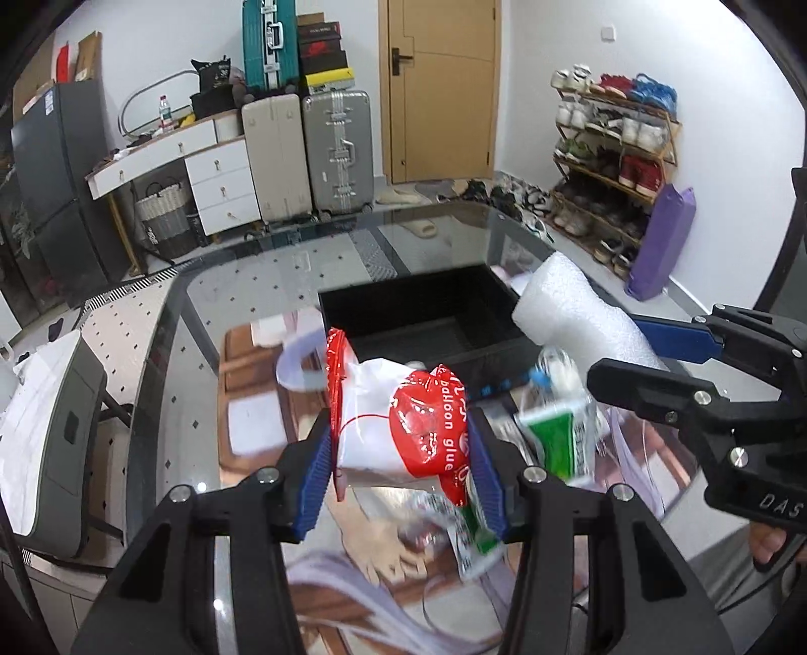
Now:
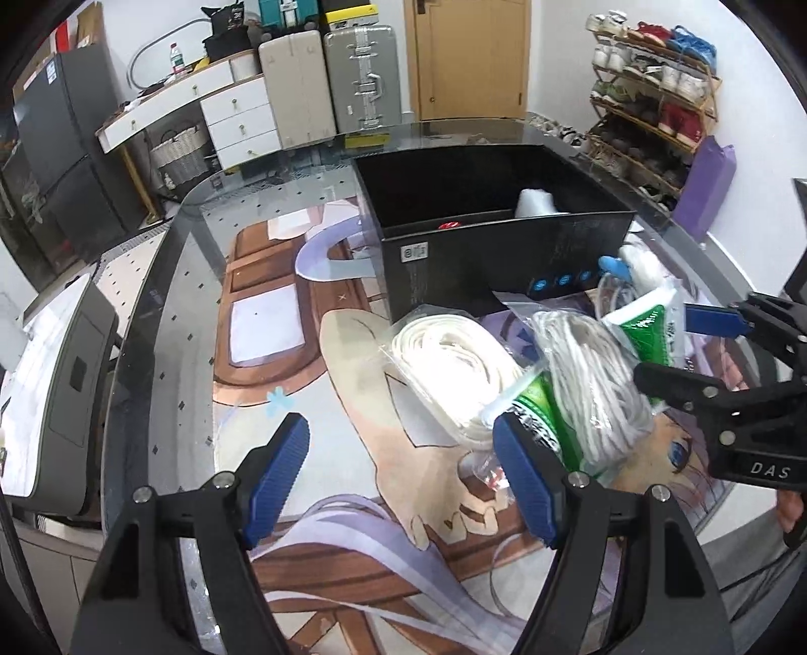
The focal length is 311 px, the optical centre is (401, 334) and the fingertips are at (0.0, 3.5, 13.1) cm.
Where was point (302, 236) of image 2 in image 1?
[280, 344]
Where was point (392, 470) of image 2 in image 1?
[353, 534]
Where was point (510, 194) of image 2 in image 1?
[454, 307]
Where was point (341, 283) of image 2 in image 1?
[312, 392]
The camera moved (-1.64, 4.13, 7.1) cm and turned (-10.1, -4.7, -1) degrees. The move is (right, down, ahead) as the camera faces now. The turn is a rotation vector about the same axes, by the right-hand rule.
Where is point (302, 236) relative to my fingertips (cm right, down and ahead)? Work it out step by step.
Match in image 1: (280, 344)
Lens distortion: too large to triangulate
Depth: about 27.1 cm
Right of the camera: about -9.3 cm
Down from the camera: about -9.2 cm
From the fingertips = (right, down, depth) - fingertips = (-9.3, -9.2, 27.1) - (0.0, 3.5, 13.1) = (-9.3, -12.7, 14.0) cm
Would closing now pinch that exact spot? no
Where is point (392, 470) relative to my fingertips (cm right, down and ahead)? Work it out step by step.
Match in image 1: (353, 534)
Lens distortion: too large to triangulate
Depth: about 14.6 cm
Right of the camera: about -0.5 cm
Down from the camera: about 6.8 cm
From the fingertips = (right, down, depth) - fingertips = (-0.5, 6.8, 14.6) - (0.0, 3.5, 13.1) = (-0.5, 3.3, 1.5) cm
Would closing now pinch that exact spot? no
